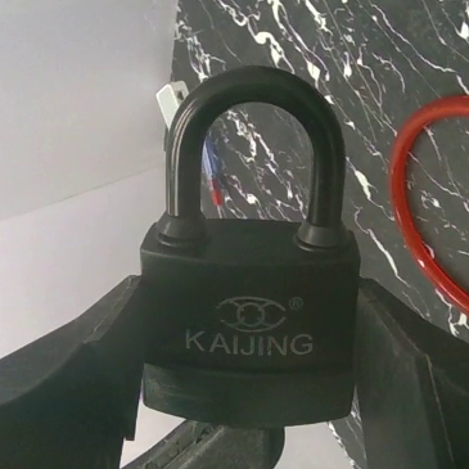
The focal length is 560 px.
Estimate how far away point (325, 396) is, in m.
0.14
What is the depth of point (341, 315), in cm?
13.4
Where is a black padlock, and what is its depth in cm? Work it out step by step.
Location: (249, 279)
Edges: (250, 67), (250, 427)
Span in the image = 427 - 67 = 360 px
True span: about 8.8 cm
Distance = focal length * true span / span in the image = 560 * 8.8 / 360 = 13.7 cm
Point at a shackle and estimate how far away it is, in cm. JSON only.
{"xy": [249, 85], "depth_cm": 11.9}
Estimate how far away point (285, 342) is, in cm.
13.5
